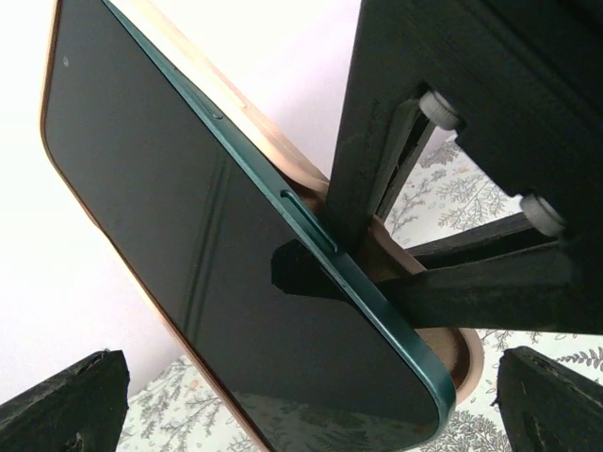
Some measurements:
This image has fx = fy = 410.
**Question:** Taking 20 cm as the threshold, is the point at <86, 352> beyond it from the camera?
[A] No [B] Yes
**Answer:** B

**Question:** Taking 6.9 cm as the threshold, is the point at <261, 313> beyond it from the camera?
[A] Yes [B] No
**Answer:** A

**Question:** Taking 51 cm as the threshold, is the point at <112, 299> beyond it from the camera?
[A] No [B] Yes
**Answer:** A

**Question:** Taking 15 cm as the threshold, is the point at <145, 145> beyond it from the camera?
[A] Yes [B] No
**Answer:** B

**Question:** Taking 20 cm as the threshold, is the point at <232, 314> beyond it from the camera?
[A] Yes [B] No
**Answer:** B

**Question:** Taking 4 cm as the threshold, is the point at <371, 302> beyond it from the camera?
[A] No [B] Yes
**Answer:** B

